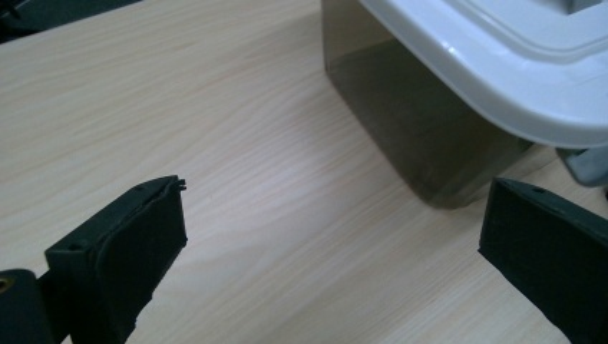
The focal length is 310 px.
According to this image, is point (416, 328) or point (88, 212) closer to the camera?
point (416, 328)

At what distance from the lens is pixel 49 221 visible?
0.24 m

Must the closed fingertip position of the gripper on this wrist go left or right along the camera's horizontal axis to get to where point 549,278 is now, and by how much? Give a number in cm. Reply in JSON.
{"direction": "right", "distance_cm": 4.6}

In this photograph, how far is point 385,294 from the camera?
210 mm

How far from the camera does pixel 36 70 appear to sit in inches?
12.87

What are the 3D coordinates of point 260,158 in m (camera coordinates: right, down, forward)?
(-0.038, -0.012, 0.268)

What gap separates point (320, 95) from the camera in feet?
1.00

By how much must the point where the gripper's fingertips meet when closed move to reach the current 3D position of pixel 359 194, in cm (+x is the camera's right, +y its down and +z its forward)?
(3.4, 1.0, 13.6)

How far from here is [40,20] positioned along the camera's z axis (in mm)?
1425

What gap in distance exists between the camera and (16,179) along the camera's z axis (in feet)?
0.85

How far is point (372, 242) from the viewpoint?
9.01 inches

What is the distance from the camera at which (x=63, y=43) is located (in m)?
0.35

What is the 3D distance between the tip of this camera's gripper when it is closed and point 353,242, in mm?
127

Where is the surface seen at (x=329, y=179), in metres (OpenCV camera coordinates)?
(0.020, 0.006, 0.257)

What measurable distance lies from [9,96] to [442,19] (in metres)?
0.39

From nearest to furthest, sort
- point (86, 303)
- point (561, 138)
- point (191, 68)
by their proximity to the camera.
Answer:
point (86, 303) < point (561, 138) < point (191, 68)

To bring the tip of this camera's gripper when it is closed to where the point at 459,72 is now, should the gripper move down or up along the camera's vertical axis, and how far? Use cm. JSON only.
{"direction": "up", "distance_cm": 5.5}

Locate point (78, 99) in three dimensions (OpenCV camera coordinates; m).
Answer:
(-0.224, -0.072, 0.305)

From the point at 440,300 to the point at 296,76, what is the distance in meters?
0.24

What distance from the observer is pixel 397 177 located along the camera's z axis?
25.6cm

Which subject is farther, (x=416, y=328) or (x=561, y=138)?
(x=416, y=328)

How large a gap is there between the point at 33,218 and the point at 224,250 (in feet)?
0.51

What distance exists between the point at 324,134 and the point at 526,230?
0.703 feet

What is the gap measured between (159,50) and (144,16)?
7.4 cm

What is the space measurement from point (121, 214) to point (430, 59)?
153 mm

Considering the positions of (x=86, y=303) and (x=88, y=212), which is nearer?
(x=86, y=303)

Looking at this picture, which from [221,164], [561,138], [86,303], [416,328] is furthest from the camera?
[221,164]
